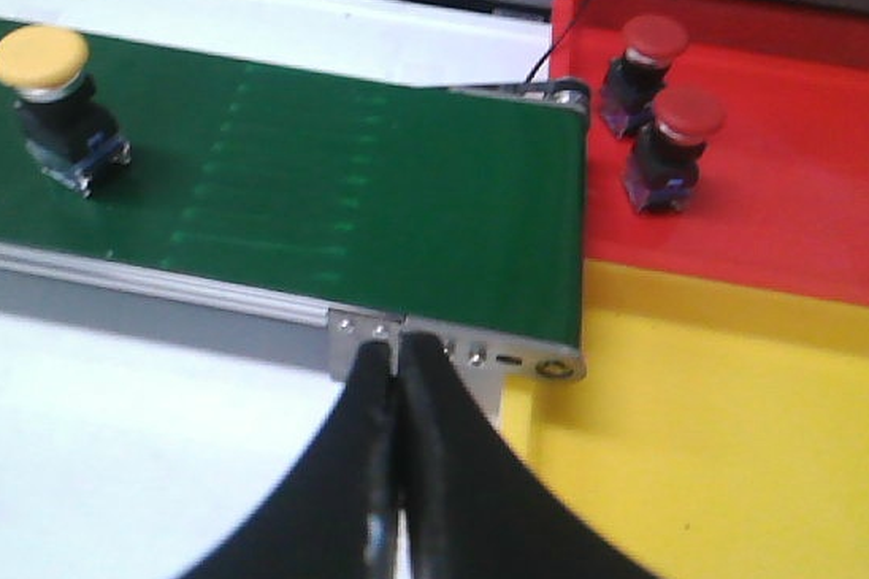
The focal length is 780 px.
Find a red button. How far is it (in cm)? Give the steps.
Location: (657, 37)
Opposite edges: (629, 22), (684, 50)
Apparent span = sqrt((684 - 629)^2 + (50 - 22)^2) = 62 px
Physical span: about 3.6 cm
Depth = focal length * physical span / apparent span = 780 * 3.6 / 62 = 45.3 cm
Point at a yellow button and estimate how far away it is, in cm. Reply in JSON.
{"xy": [37, 54], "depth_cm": 33.1}
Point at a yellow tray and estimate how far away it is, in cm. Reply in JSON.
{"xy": [727, 441], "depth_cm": 38.3}
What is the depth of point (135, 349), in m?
0.400
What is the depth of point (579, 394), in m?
0.395
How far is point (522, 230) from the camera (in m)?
0.374
